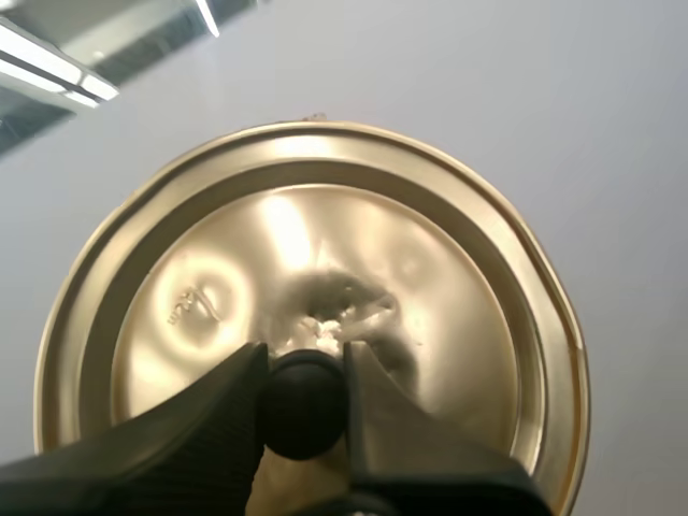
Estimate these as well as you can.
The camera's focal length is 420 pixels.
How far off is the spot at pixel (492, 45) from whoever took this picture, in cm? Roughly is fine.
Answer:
I'd estimate 38 cm.
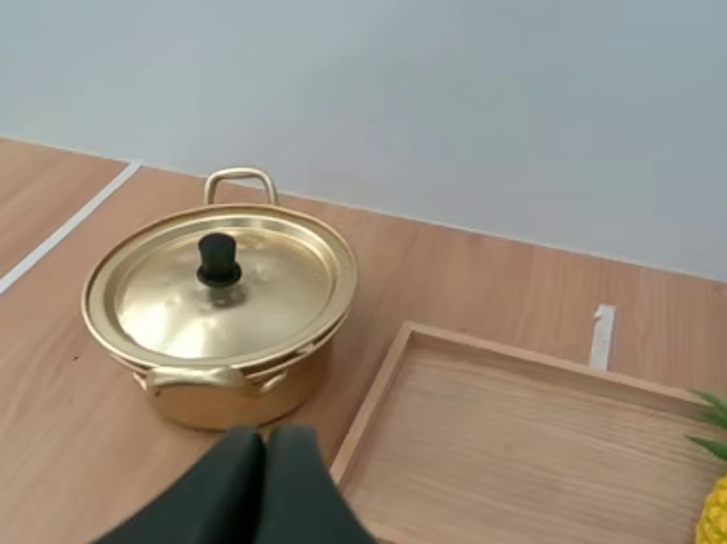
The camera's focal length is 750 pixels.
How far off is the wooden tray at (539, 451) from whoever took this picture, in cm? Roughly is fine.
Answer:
I'd estimate 44 cm.
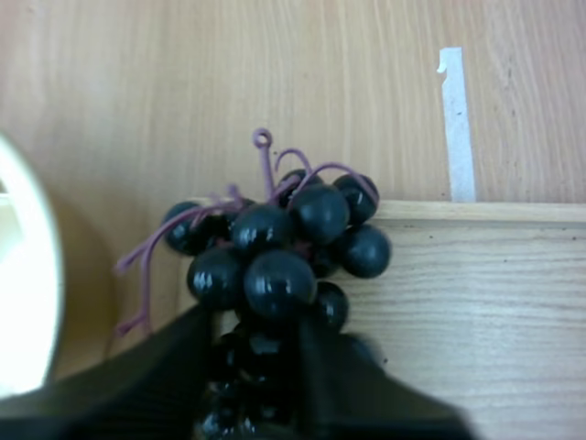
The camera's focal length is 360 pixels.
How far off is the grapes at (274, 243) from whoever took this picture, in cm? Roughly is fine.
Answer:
I'd estimate 11 cm.
